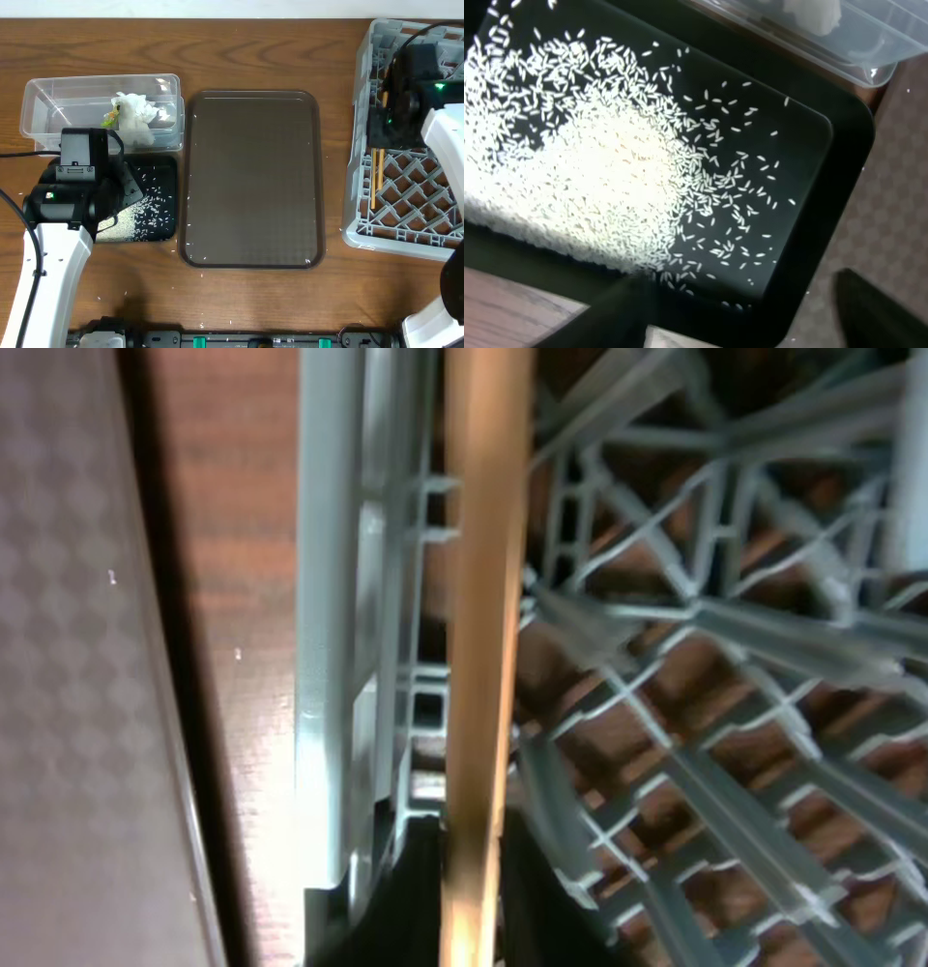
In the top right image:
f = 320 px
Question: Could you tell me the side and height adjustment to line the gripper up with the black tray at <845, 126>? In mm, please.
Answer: Jog 78 mm right and 2 mm up.

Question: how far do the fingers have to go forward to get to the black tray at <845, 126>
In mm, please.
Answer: Around 154 mm to go.

